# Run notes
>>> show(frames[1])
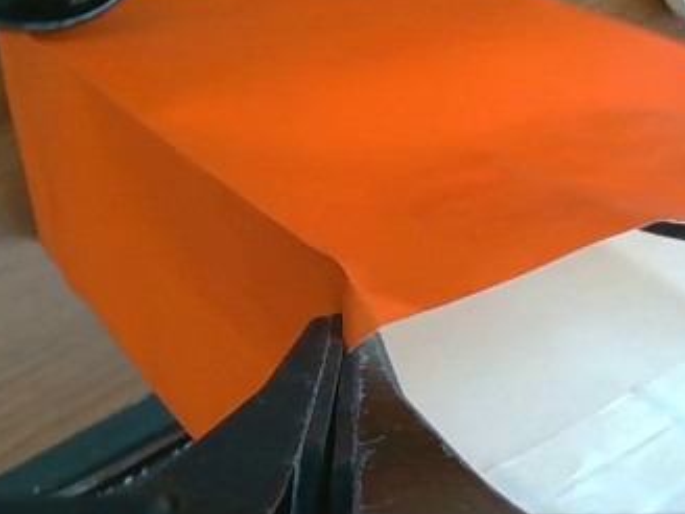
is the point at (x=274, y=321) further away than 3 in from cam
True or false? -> true
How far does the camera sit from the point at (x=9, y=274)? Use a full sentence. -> Seen from the camera, the point at (x=9, y=274) lies at a depth of 14.8 in.
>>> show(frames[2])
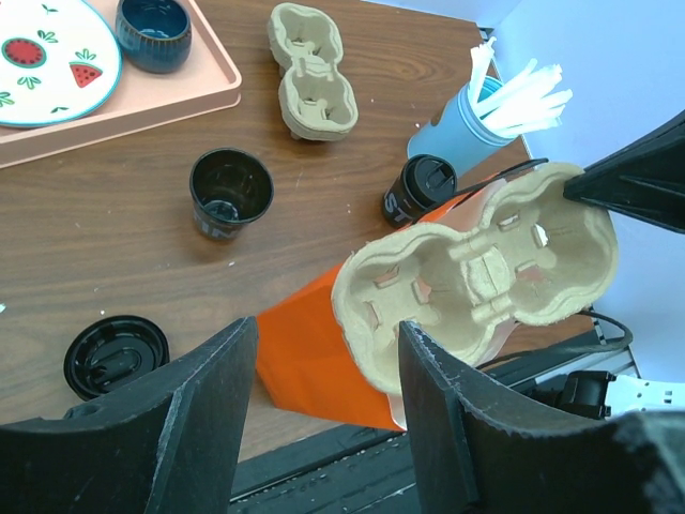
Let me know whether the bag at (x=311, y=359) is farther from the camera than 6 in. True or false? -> true
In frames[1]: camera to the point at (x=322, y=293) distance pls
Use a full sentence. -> From the lens, the point at (x=322, y=293) is about 5.7 in away.
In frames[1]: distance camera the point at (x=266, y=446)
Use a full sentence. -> Seen from the camera, the point at (x=266, y=446) lies at a depth of 3.4 in.
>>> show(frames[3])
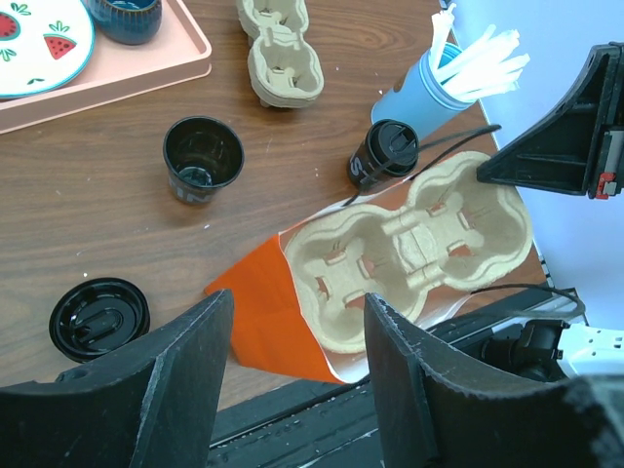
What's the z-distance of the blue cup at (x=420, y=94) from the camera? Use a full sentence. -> The blue cup at (x=420, y=94) has a depth from the camera of 22.7 in.
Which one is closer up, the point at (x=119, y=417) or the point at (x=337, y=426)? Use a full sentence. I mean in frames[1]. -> For the point at (x=119, y=417) versus the point at (x=337, y=426), closer to the camera is the point at (x=337, y=426).
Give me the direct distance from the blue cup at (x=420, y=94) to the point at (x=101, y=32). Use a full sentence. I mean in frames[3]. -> Measured in 3D, the distance from the blue cup at (x=420, y=94) to the point at (x=101, y=32) is 17.8 in.
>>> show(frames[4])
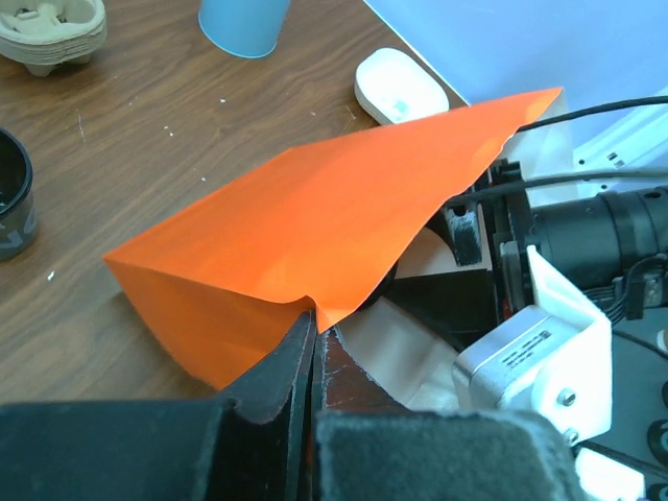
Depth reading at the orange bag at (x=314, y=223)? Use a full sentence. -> The orange bag at (x=314, y=223) has a depth from the camera of 7.7 in.
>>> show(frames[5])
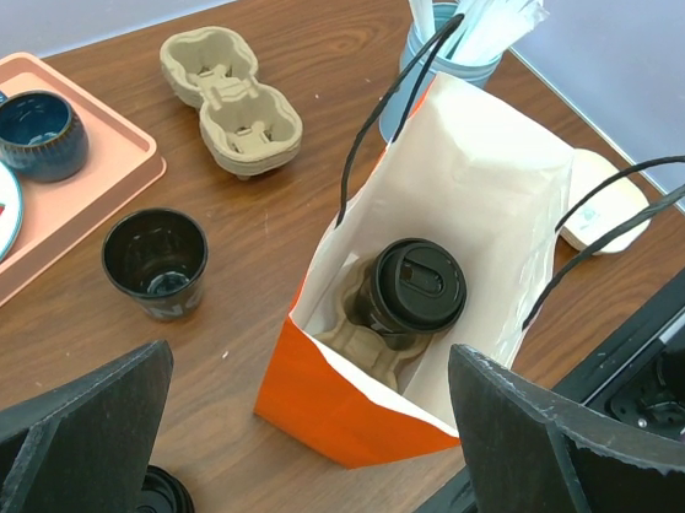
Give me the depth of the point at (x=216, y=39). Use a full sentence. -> From where the picture was taken, the point at (x=216, y=39) is about 24.0 in away.
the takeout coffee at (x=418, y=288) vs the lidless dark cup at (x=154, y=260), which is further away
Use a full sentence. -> When the takeout coffee at (x=418, y=288) and the lidless dark cup at (x=154, y=260) are compared by camera distance, the farther is the lidless dark cup.
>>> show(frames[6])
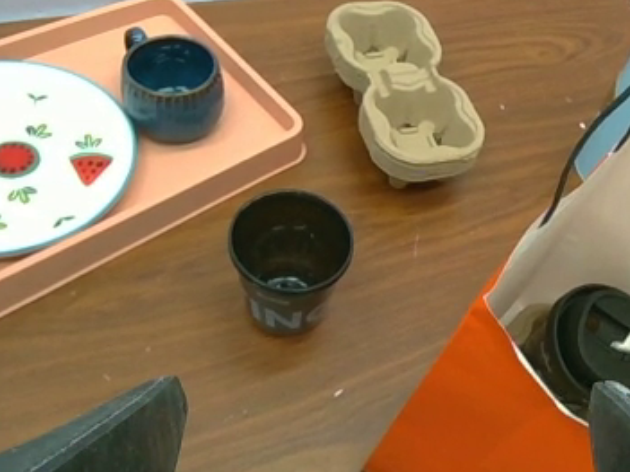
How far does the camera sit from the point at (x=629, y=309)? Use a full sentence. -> The point at (x=629, y=309) is at a depth of 18.2 in.
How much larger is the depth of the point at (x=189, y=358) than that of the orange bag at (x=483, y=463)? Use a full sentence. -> The distance from the camera to the point at (x=189, y=358) exceeds that to the orange bag at (x=483, y=463) by 7.3 in.
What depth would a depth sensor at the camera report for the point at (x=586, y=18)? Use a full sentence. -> Relative to the camera, the point at (x=586, y=18) sits at a depth of 34.3 in.
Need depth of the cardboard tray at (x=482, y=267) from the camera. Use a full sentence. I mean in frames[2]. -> The scene depth at the cardboard tray at (x=482, y=267) is 11.2 in.
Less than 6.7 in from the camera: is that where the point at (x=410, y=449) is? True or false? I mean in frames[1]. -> true
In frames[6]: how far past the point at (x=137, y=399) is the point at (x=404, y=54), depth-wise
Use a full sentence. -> The point at (x=404, y=54) is farther from the camera than the point at (x=137, y=399) by 23.7 in.
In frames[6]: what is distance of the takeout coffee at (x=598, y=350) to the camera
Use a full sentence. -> The takeout coffee at (x=598, y=350) lies at roughly 17.4 in from the camera.
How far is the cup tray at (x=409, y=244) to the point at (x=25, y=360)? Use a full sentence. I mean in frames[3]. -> From the cup tray at (x=409, y=244) to the point at (x=25, y=360) it is 15.9 in.
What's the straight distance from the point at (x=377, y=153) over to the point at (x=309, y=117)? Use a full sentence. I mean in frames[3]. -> A straight line from the point at (x=377, y=153) to the point at (x=309, y=117) would be 6.1 in long.
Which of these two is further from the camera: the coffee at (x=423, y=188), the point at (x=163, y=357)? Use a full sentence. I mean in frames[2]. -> Depth comparison of the coffee at (x=423, y=188) and the point at (x=163, y=357): the farther is the coffee at (x=423, y=188).
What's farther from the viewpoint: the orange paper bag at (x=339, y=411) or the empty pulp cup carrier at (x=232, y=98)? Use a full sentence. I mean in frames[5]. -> As for the orange paper bag at (x=339, y=411) and the empty pulp cup carrier at (x=232, y=98), the farther away is the empty pulp cup carrier.
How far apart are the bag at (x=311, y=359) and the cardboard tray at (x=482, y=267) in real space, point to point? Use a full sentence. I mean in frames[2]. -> Going straight from the bag at (x=311, y=359) to the cardboard tray at (x=482, y=267) covers 6.3 in.
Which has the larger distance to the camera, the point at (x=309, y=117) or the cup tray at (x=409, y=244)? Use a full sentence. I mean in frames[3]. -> Of the point at (x=309, y=117) and the cup tray at (x=409, y=244), the one sitting further away is the point at (x=309, y=117).
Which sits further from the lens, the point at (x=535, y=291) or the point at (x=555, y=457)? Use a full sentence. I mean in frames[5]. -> Of the point at (x=555, y=457) and the point at (x=535, y=291), the one farther from the camera is the point at (x=535, y=291).
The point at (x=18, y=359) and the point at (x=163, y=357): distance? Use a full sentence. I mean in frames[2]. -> distance from the point at (x=18, y=359) to the point at (x=163, y=357) is roughly 5.4 in
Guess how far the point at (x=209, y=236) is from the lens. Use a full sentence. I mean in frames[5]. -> The estimated depth of the point at (x=209, y=236) from the camera is 21.4 in.
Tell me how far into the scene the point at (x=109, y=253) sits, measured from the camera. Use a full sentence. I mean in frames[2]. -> The depth of the point at (x=109, y=253) is 18.4 in.
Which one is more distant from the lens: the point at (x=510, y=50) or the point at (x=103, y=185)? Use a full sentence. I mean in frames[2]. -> Comparing the point at (x=103, y=185) and the point at (x=510, y=50), the more distant object is the point at (x=510, y=50).
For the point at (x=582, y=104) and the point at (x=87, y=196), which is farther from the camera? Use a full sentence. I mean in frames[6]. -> Seen from the camera, of the point at (x=582, y=104) and the point at (x=87, y=196) the further one is the point at (x=582, y=104).
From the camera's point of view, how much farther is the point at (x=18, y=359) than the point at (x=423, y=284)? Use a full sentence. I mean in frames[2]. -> The distance from the camera to the point at (x=18, y=359) exceeds that to the point at (x=423, y=284) by 3.7 in.
